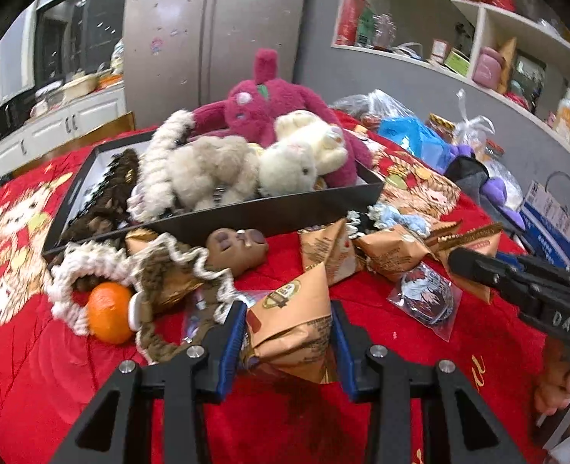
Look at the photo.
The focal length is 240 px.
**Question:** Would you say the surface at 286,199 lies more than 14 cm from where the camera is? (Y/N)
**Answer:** Y.

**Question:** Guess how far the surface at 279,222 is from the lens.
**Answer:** 19.1 cm.

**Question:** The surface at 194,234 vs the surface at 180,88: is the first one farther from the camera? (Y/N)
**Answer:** N.

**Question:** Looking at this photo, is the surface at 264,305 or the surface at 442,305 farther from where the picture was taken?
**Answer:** The surface at 442,305.

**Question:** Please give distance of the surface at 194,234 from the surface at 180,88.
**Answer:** 114.2 cm.

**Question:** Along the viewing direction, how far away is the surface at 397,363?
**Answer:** 6.5 cm.

